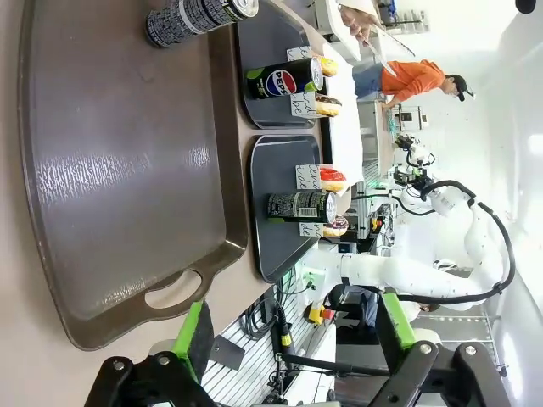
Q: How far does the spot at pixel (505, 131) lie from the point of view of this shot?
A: approx. 3346 mm
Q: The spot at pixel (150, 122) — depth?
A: approx. 291 mm
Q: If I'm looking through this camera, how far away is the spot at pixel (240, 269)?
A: approx. 476 mm
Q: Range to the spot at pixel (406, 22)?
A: approx. 3345 mm
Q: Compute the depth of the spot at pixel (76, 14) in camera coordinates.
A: approx. 187 mm
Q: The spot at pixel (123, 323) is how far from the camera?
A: approx. 255 mm
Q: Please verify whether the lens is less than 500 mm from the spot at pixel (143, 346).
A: yes
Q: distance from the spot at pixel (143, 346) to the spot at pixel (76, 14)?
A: approx. 343 mm
